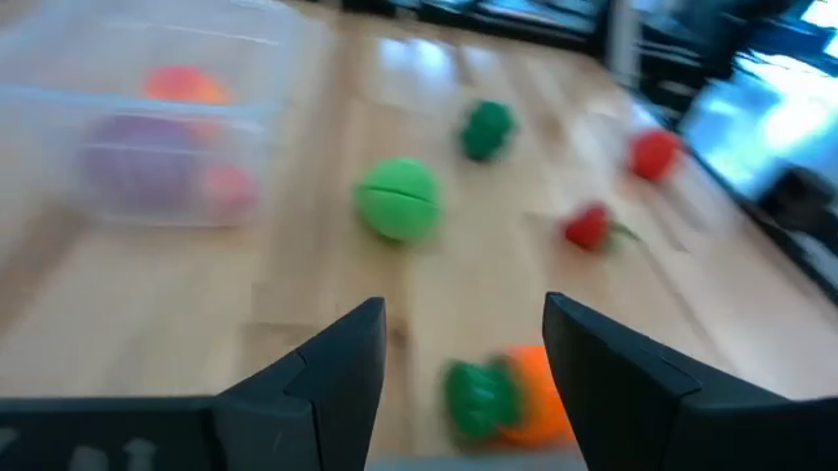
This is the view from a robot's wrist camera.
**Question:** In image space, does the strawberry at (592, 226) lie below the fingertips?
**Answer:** No.

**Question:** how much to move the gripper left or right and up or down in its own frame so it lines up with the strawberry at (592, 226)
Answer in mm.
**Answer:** The alignment correction needed for the strawberry at (592, 226) in the gripper's frame is 106 mm to the right and 36 mm down.

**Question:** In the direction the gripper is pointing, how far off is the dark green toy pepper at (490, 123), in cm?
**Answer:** 25.8 cm or so.

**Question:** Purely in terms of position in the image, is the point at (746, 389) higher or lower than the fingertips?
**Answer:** The point at (746, 389) is lower in the image.

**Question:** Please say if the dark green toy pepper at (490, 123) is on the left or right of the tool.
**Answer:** It's right for the dark green toy pepper at (490, 123).

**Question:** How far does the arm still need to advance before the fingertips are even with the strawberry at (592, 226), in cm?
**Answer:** 18.2 cm ahead.

